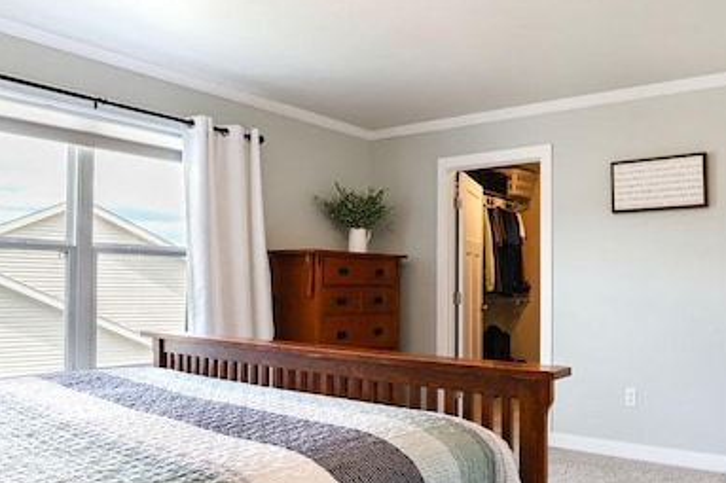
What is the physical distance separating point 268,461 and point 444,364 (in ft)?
2.25

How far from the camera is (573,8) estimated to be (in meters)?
2.79

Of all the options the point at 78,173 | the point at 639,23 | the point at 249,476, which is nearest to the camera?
the point at 249,476

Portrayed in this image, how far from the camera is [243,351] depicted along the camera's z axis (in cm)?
235

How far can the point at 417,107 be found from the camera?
14.4ft

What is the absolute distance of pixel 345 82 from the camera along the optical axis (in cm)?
390

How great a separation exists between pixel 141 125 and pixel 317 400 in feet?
7.86

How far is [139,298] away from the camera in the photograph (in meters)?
3.62

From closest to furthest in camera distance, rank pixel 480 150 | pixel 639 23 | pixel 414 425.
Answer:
pixel 414 425 < pixel 639 23 < pixel 480 150

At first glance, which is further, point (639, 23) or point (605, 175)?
point (605, 175)

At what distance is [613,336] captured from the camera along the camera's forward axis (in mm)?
3836

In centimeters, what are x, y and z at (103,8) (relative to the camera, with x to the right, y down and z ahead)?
(-112, -101, 298)

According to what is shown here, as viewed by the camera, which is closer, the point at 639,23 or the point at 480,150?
the point at 639,23

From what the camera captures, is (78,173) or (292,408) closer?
(292,408)

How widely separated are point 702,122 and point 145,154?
3225 mm

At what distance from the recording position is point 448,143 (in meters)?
4.68

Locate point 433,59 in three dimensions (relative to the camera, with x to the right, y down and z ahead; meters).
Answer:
(0.39, -0.97, 3.47)

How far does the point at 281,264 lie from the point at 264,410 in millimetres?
2596

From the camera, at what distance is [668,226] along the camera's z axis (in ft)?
12.2

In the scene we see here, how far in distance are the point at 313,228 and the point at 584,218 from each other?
6.20 feet

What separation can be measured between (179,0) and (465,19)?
1.25 meters

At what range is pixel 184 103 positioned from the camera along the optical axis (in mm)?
3872

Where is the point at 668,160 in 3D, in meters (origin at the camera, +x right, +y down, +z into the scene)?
(1.84, -0.49, 3.70)
